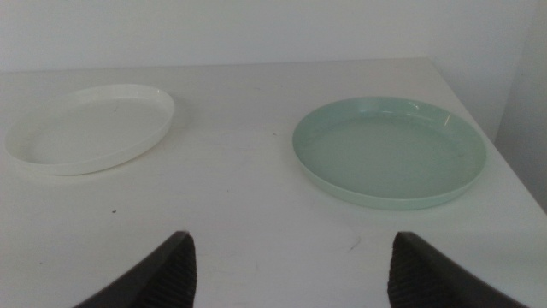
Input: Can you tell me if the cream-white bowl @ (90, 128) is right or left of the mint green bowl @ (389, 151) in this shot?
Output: Left
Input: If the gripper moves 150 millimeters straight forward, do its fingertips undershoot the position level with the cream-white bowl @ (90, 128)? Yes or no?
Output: Yes
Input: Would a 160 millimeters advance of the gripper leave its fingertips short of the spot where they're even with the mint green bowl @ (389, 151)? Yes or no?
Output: Yes
